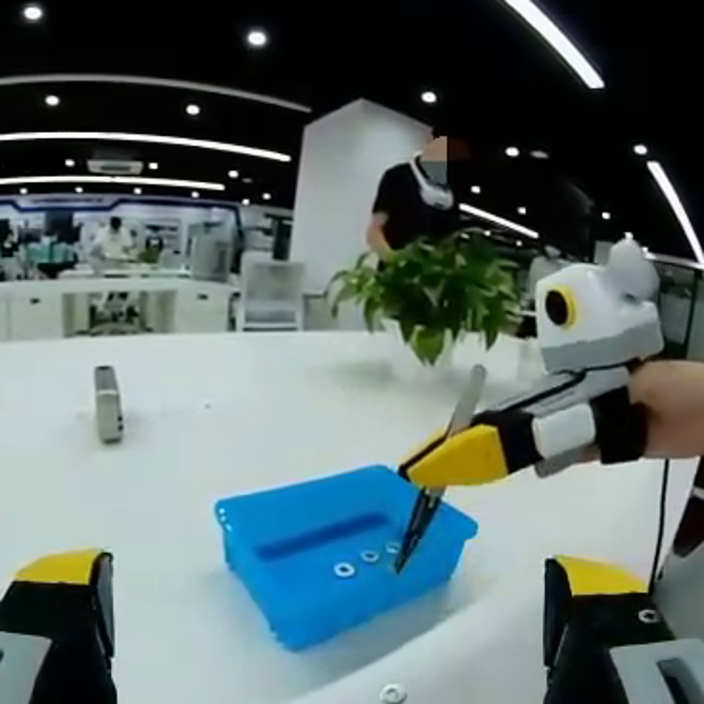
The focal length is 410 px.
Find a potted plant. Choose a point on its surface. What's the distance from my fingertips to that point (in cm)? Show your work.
Where the fingertips would meet: pixel (345, 552), depth ≈ 11.6 cm
Potted plant: pixel (445, 290), depth ≈ 71.8 cm
Forward = object depth - fingertip depth = 71.8 - 11.6 = 60.2 cm
Right of the fingertips ≈ 20.3 cm
Down from the fingertips ≈ -19.1 cm
Distance = √(forward² + right² + down²) = √(60.2² + 20.3² + (-19.1)²) = 66.3 cm
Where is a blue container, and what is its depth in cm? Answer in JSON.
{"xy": [292, 536], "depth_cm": 31.6}
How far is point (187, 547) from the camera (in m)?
0.293
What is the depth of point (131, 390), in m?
0.623
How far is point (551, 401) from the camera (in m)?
0.188
